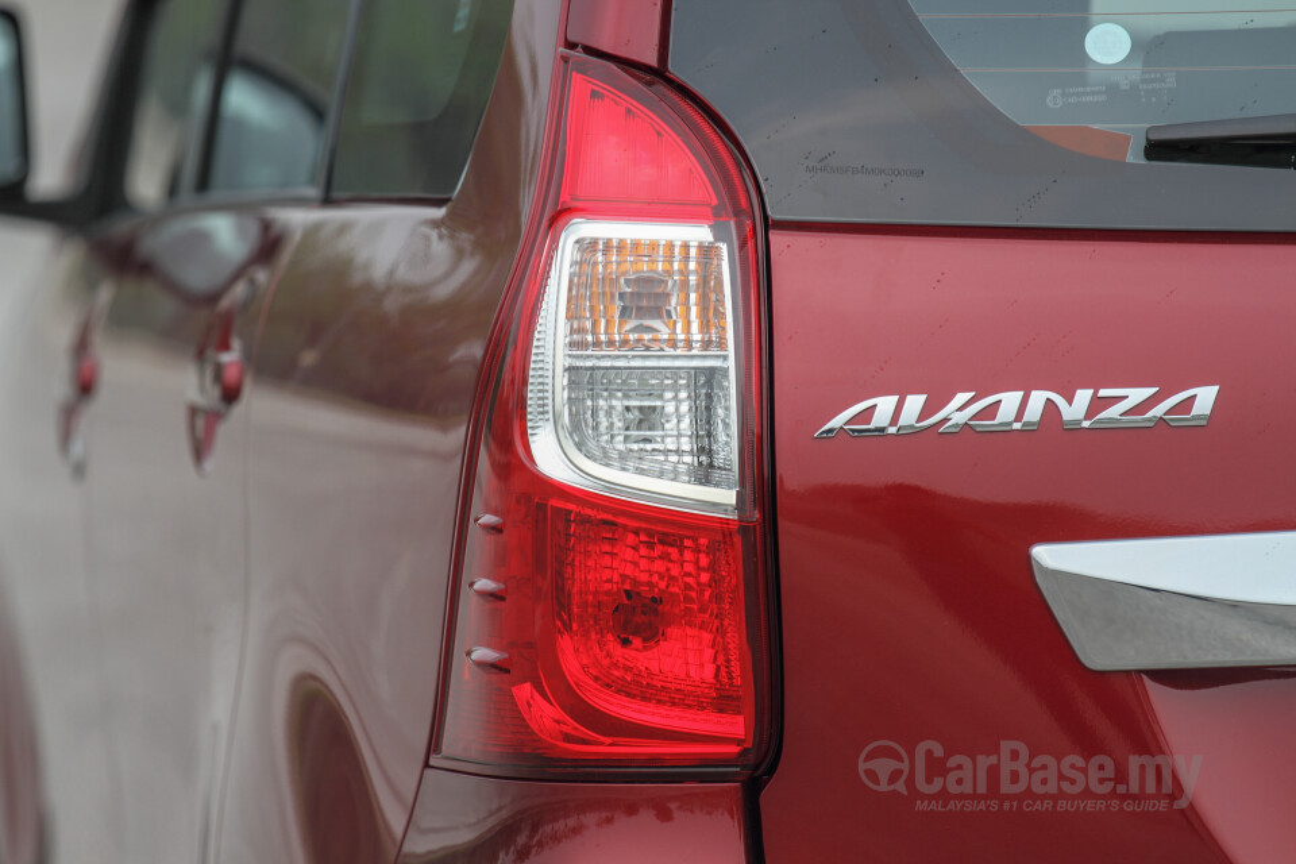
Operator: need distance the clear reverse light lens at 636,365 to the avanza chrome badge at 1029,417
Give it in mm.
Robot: My estimate is 233 mm.
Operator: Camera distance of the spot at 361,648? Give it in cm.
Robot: That's 129.1 cm.
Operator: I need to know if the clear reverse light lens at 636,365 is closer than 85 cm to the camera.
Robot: nope
